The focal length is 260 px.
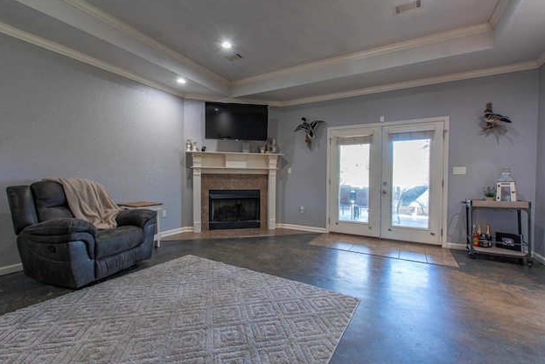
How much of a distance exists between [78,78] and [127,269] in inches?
101

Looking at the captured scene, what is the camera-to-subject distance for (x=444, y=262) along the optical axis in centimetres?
339

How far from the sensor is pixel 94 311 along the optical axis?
80.8 inches

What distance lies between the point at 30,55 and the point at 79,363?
333 cm

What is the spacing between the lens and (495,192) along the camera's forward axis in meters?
3.68

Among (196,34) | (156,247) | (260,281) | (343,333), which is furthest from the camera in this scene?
(156,247)

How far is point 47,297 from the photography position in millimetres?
2298

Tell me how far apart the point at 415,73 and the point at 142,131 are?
4375mm

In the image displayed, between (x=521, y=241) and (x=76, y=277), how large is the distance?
17.2ft

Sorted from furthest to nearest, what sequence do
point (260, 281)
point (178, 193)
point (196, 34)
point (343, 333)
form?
point (178, 193) > point (196, 34) > point (260, 281) > point (343, 333)

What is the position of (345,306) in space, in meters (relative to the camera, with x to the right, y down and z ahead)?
(0.62, 1.05, 2.20)

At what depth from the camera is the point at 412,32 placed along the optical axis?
10.9ft

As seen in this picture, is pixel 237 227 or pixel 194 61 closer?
pixel 194 61

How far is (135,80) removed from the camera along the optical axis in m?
4.11

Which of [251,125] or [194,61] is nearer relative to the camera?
[194,61]

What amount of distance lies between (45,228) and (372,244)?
4.21 meters

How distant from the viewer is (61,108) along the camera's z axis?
3247 millimetres

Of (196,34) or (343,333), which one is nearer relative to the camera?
(343,333)

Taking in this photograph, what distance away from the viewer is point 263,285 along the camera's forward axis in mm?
2601

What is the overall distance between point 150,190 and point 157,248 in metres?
1.05

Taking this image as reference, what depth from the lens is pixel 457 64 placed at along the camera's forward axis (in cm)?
360

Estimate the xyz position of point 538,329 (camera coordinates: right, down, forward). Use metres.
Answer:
(1.95, 1.08, 1.93)

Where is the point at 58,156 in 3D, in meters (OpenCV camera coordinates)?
(-2.69, -0.32, 3.23)
